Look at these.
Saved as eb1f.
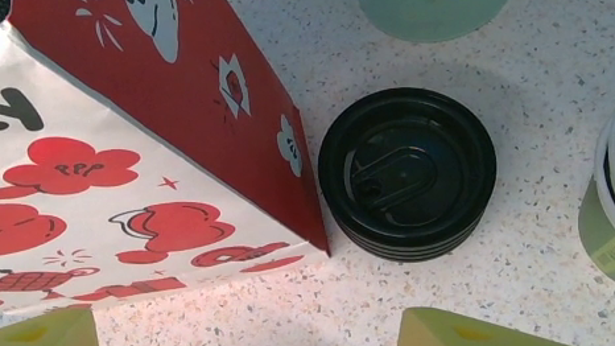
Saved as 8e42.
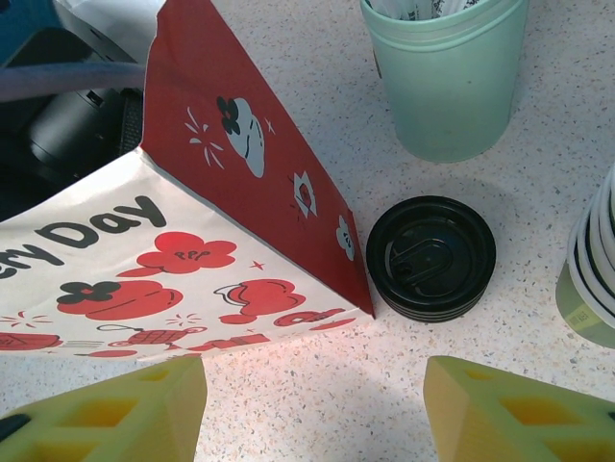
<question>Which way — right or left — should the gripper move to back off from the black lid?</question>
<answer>left</answer>
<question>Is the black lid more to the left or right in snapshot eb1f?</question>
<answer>right</answer>
